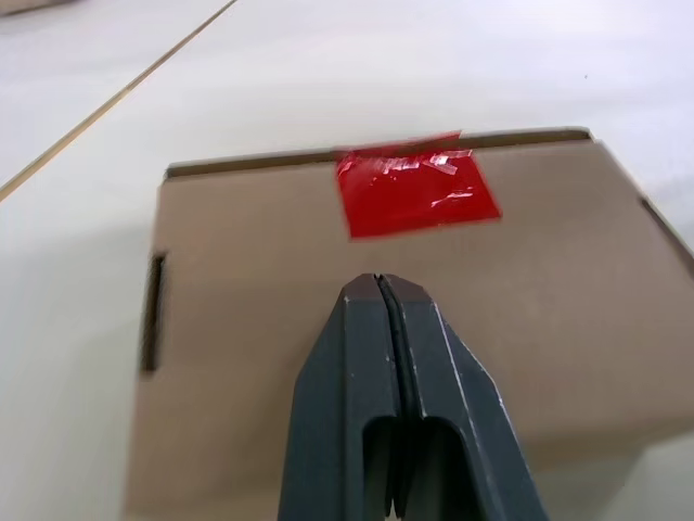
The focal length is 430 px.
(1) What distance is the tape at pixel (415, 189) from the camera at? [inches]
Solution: 4.7 inches.
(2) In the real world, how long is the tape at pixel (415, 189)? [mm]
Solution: 43 millimeters.
